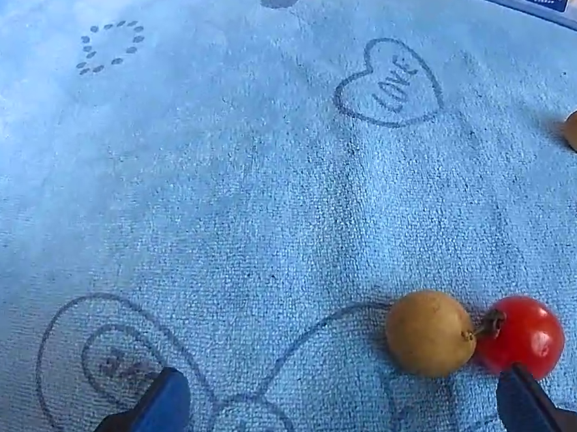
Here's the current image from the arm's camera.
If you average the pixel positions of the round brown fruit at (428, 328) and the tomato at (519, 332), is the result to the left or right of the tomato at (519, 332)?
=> left
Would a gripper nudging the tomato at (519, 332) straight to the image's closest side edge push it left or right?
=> right
